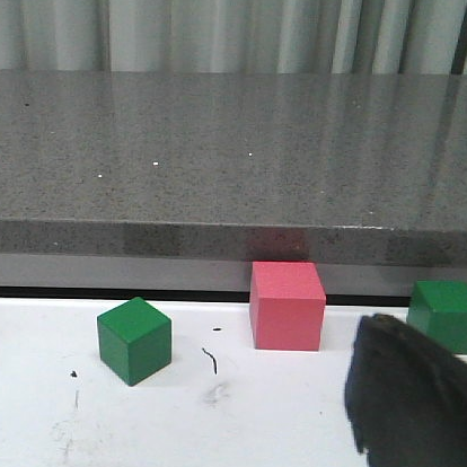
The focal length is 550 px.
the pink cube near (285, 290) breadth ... 69 millimetres
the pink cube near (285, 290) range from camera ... 501 millimetres
